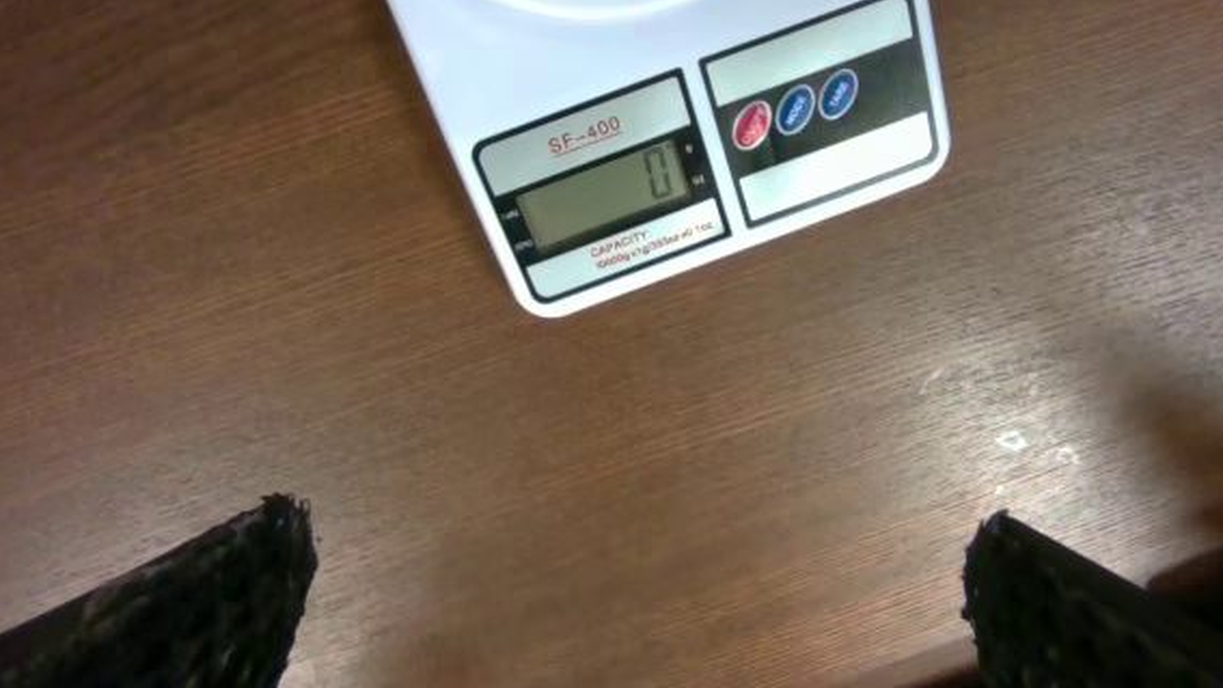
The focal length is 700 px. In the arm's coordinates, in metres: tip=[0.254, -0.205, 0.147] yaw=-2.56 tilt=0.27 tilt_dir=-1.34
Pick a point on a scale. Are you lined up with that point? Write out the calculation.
Scale: pixel (678, 63)
Going straight down, the gripper lands at: (610, 305)
Gap right in the image ≈ 0.019 m
Gap up in the image ≈ 0.081 m
Image right, in the arm's axes = (cos(yaw), sin(yaw)) = (cos(-2.56), sin(-2.56)) = (-0.836, -0.549)
Image up, in the arm's axes = (-sin(yaw), cos(yaw)) = (0.549, -0.836)
Move = gap right · image right + gap up · image up = 0.019 · (-0.836, -0.549) + 0.081 · (0.549, -0.836) = (0.029, -0.078) m
Target = tip + move = (0.254, -0.205) + (0.029, -0.078) = (0.283, -0.283) m
Length of the move = √(0.029² + (-0.078)²) = 0.083 m
Lined up (within 0.02 m)? 0.083 ≥ 0.02, so no
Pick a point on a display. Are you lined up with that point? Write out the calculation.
Display: pixel (630, 184)
Going straight down, the gripper lands at: (610, 305)
Gap right in the image ≈ 0.006 m
Gap up in the image ≈ 0.044 m
Image right, in the arm's axes = (cos(yaw), sin(yaw)) = (cos(-2.56), sin(-2.56)) = (-0.836, -0.549)
Image up, in the arm's axes = (-sin(yaw), cos(yaw)) = (0.549, -0.836)
Move = gap right · image right + gap up · image up = 0.006 · (-0.836, -0.549) + 0.044 · (0.549, -0.836) = (0.019, -0.040) m
Target = tip + move = (0.254, -0.205) + (0.019, -0.040) = (0.273, -0.245) m
Length of the move = √(0.019² + (-0.040)²) = 0.044 m
Lined up (within 0.02 m)? 0.044 ≥ 0.02, so no
